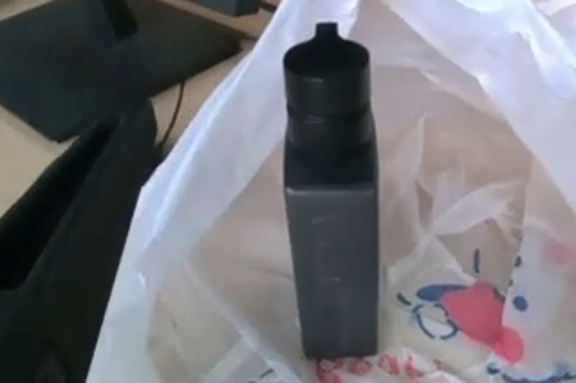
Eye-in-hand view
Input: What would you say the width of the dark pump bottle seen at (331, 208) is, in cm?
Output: 3.2 cm
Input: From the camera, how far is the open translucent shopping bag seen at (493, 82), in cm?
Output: 28.4 cm
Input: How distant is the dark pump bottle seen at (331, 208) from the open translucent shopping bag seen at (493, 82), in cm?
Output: 12.0 cm
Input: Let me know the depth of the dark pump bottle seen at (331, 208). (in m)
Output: 0.206 m
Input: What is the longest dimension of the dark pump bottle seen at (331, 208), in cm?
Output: 14.1 cm
